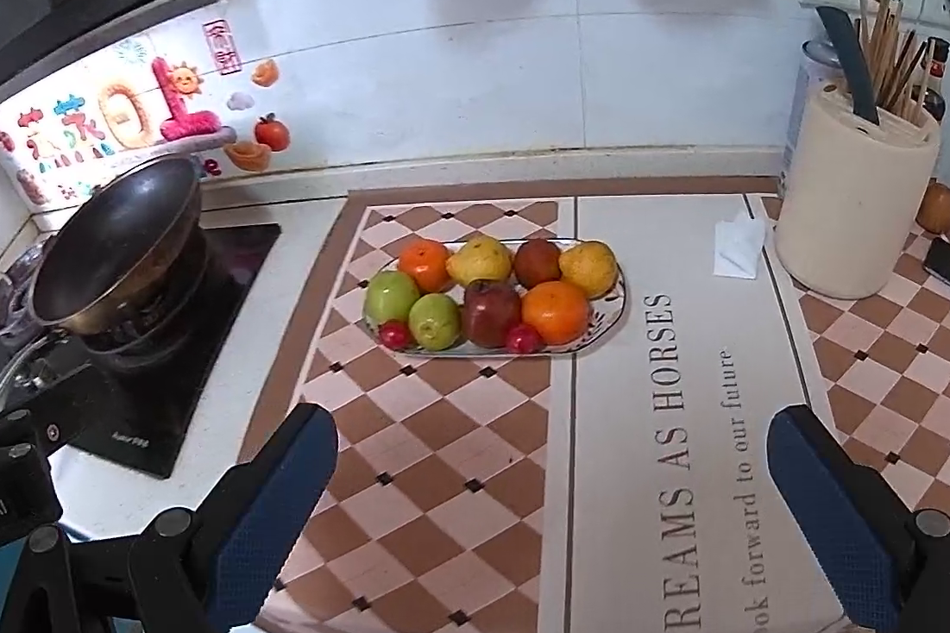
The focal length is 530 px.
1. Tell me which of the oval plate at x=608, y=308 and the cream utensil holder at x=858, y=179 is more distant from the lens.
The oval plate is further.
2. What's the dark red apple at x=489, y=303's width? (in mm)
Just about 56 mm.
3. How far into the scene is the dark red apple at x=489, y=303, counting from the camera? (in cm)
Roughly 49.9 cm.
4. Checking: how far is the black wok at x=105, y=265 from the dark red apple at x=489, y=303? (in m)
About 0.601 m, straight-line.
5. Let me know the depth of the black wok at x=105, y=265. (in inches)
Roughly 22.8 in.
